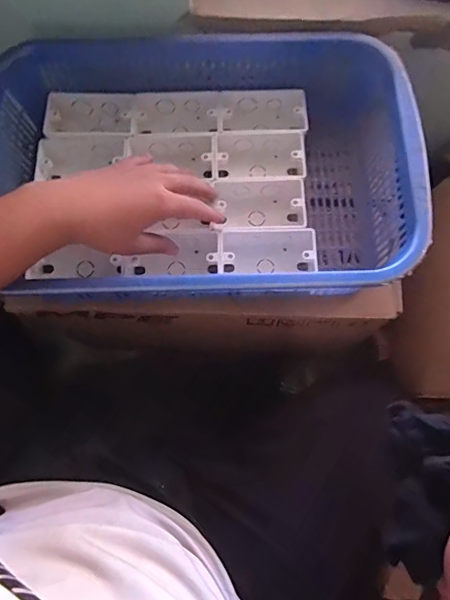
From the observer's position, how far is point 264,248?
50.8 centimetres

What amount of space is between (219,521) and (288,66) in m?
0.55

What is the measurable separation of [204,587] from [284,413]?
243 mm

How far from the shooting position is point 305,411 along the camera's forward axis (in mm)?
541

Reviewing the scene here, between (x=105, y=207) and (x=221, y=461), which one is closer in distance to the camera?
(x=105, y=207)

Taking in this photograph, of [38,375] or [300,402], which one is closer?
[300,402]

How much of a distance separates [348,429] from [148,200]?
1.163ft

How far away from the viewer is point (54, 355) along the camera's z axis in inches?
25.03

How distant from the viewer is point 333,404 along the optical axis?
20.98 inches

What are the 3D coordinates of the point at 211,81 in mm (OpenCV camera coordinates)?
(-17, -271, 530)

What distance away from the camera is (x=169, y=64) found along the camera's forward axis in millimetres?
506

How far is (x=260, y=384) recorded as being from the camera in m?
0.56

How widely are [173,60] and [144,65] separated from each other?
0.114 ft

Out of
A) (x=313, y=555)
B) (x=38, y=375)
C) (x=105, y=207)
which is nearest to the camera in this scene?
(x=105, y=207)

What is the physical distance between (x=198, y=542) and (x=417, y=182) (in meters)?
0.41

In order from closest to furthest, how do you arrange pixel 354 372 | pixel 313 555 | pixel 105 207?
pixel 105 207 → pixel 313 555 → pixel 354 372

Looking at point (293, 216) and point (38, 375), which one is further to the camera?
point (38, 375)

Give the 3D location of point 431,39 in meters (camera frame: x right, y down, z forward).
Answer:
(0.238, -0.300, 0.492)

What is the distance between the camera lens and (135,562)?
1.049 ft

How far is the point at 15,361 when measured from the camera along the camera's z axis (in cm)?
60.9

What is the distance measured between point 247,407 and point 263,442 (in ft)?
0.16

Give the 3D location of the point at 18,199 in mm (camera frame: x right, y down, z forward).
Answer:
(-173, -84, 357)

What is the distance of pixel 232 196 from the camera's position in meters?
0.52
